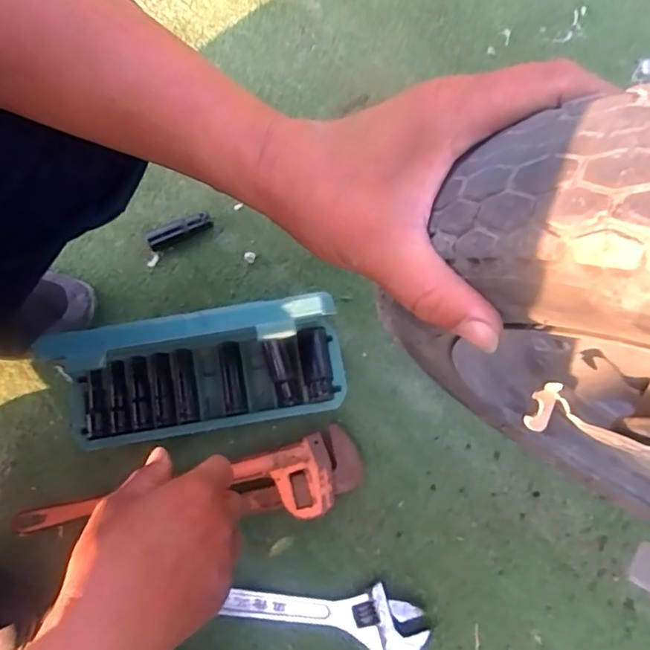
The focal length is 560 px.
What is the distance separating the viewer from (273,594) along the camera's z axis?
577 mm

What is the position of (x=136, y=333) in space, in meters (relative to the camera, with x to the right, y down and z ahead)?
(-0.173, 0.008, 0.513)

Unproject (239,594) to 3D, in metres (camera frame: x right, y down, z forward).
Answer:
(-0.088, 0.280, 0.581)

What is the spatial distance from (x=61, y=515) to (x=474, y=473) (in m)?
0.449

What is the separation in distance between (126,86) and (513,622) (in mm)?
603

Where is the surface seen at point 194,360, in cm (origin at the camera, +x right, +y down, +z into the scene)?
(-14.3, 3.9, 61.4)

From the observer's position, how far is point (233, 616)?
22.92 inches

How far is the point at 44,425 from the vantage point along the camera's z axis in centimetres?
63.4

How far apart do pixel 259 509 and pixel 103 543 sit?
0.292m

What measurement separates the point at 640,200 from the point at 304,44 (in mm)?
674

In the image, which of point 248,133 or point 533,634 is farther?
point 533,634

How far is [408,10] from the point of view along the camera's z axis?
0.735 m

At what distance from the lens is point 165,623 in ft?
0.981

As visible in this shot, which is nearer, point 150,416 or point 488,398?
point 488,398

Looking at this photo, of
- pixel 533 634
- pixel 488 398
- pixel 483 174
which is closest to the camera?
pixel 483 174

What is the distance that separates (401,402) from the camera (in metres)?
0.625

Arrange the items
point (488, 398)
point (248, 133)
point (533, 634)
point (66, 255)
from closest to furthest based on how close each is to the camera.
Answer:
point (248, 133), point (488, 398), point (533, 634), point (66, 255)

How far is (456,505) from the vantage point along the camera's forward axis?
0.602 metres

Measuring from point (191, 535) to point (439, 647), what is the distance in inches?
15.02

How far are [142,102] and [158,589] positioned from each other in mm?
251

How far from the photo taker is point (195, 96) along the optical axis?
0.258 meters

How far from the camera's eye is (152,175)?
2.272 ft

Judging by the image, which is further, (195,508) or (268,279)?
(268,279)
